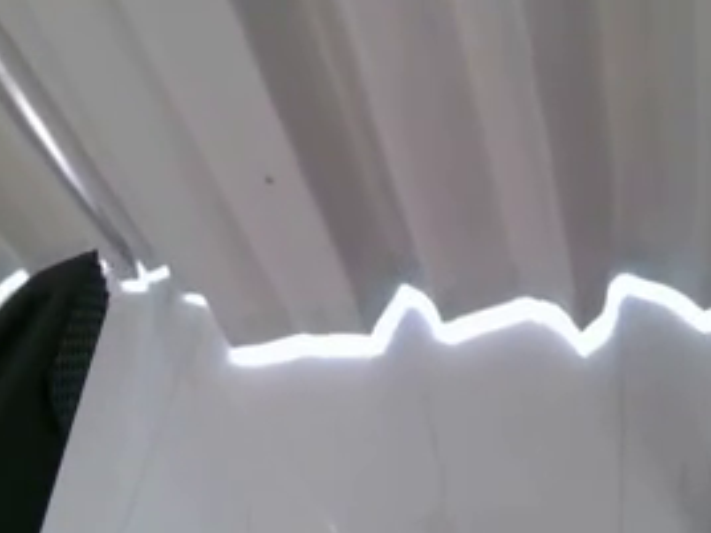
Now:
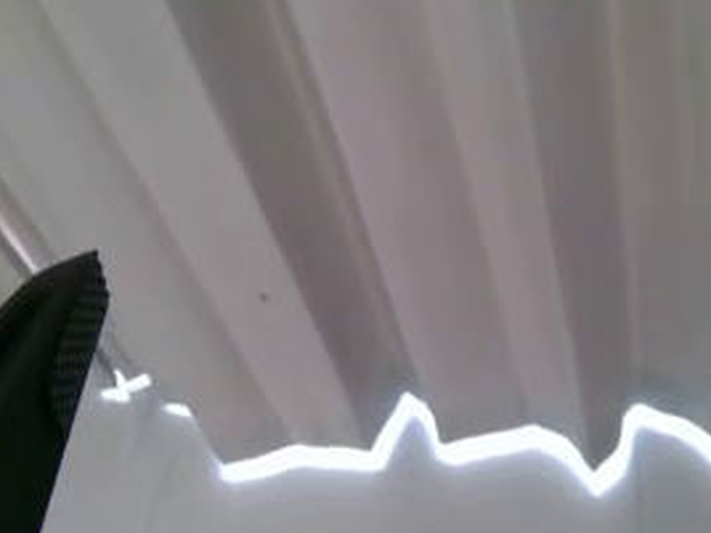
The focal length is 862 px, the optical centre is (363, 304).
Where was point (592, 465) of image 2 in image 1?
[581, 326]
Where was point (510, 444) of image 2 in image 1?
[504, 317]
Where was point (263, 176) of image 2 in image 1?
[274, 55]
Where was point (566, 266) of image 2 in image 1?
[552, 137]
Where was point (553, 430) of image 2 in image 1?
[544, 300]
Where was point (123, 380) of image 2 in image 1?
[144, 271]
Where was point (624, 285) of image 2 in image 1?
[607, 158]
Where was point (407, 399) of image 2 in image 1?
[408, 280]
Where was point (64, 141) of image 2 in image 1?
[90, 28]
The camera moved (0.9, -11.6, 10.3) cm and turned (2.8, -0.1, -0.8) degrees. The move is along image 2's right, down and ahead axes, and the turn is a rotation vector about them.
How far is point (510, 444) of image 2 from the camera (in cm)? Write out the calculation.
Match in image 1: (504, 317)
Lens distortion: small
Corrected for the turn = (504, 317) rotated by (-2.8, 0.1, 0.8) degrees = (505, 361)
Disparity in y = 361 - 444 = -83 px
Pixels from centre = 361 - 304 = 57 px
Depth = (focal length * move down - pixels from centre * move ahead) / disparity = (862 * (-11.6) - 57 * 10.3) / (-83) = (-9999.2 - 587.1) / (-83) = -10586.3 / (-83) = 127.5 cm
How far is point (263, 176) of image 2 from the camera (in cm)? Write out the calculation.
Match in image 1: (274, 55)
Lens distortion: small
Corrected for the turn = (274, 55) rotated by (-2.8, 0.1, 0.8) degrees = (280, 99)
Disparity in y = 99 - 176 = -77 px
Pixels from centre = 99 - 304 = -205 px
Depth = (focal length * move down - pixels from centre * move ahead) / disparity = (862 * (-11.6) - (-205) * 10.3) / (-77) = (-9999.2 - (-2111.5)) / (-77) = -7887.7 / (-77) = 102.4 cm
